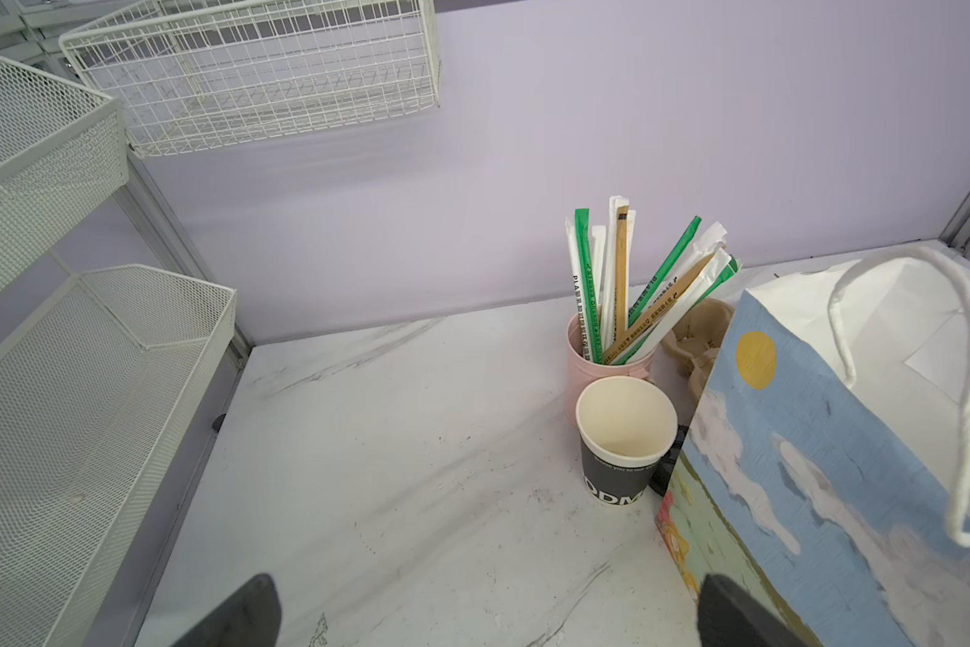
Relative to my fingers, the bag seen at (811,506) is on my right.
The black paper cup appears at a camera distance of 413 mm.
The lateral offset of the black paper cup from the gripper fingertips is 136 mm to the right.
Depth-wise, along the approach, the bag lies in front of the fingers by 94 mm.
